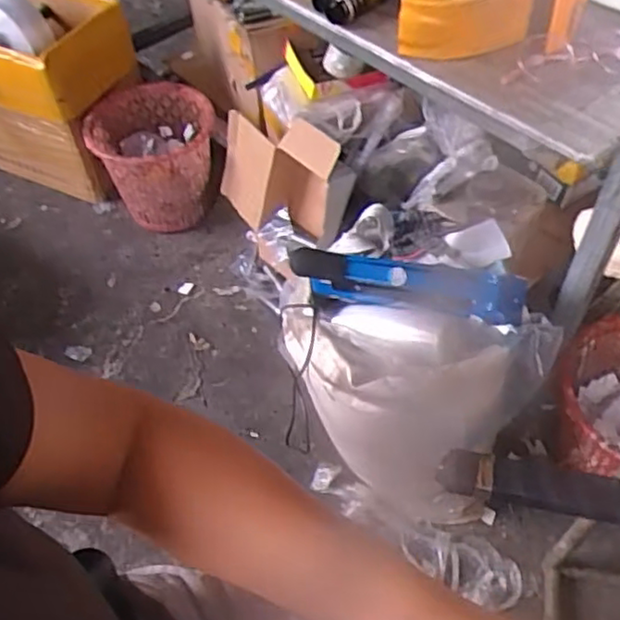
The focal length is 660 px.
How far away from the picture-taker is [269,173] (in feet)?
4.342

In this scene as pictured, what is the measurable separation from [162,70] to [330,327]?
118.5 centimetres

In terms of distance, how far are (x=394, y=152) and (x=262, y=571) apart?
109.6 centimetres

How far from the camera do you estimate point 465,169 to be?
1.228 m

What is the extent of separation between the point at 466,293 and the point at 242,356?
2.045 feet

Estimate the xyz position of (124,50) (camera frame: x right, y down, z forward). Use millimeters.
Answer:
(-429, -600, 1525)

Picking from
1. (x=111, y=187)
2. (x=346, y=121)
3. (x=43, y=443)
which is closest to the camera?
(x=43, y=443)

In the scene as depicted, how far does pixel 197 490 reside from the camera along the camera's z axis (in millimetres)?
382

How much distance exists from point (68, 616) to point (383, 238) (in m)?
0.790

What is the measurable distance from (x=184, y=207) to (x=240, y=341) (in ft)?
1.170

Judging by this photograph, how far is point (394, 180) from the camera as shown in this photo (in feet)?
4.355

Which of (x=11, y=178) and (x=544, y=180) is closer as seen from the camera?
(x=544, y=180)

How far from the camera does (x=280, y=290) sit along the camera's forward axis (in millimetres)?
1410

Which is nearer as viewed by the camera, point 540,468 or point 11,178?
point 540,468

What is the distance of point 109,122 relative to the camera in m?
1.505

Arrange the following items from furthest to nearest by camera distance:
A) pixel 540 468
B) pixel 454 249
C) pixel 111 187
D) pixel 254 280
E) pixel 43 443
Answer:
pixel 111 187, pixel 254 280, pixel 454 249, pixel 540 468, pixel 43 443

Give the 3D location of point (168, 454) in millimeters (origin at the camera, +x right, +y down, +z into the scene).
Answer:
(-82, 84, 383)

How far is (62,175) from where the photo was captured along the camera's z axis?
5.227 feet

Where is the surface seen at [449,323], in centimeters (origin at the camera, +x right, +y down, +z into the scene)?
(18.9, 1.8, 89.3)

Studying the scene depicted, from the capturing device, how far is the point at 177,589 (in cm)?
53.6

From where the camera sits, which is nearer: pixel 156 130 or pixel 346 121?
pixel 346 121

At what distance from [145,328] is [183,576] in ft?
3.004

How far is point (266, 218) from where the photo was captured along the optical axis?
1.402 m
